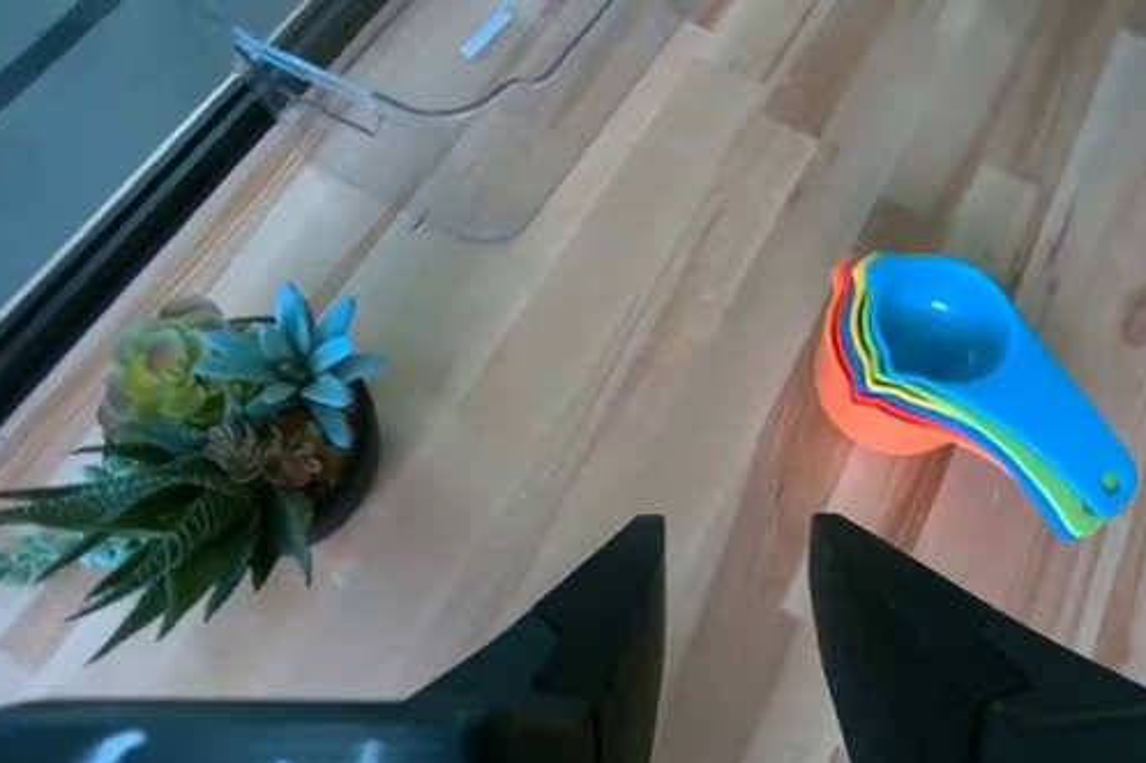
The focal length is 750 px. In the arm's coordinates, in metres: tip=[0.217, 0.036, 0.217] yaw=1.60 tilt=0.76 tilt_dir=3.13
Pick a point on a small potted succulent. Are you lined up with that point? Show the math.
Small potted succulent: at (215, 439)
Where the gripper would land if lowered vertically: (686, 679)
Gap right in the image ≈ -0.157 m
Gap up in the image ≈ 0.066 m
Image right, in the arm's axes = (cos(yaw), sin(yaw)) = (cos(1.60), sin(1.60)) = (-0.029, 1.000)
Image up, in the arm's axes = (-sin(yaw), cos(yaw)) = (-1.000, -0.029)
Move = gap right × image right + gap up × image up = -0.157 × (-0.029, 1.000) + 0.066 × (-1.000, -0.029) = (-0.061, -0.159) m
New position = tip + move = (0.217, 0.036) + (-0.061, -0.159) = (0.156, -0.123) m
Length of the move = √((-0.061)² + (-0.159)²) = 0.170 m
Lined up (within 0.02 m)? 0.170 ≥ 0.02, so no
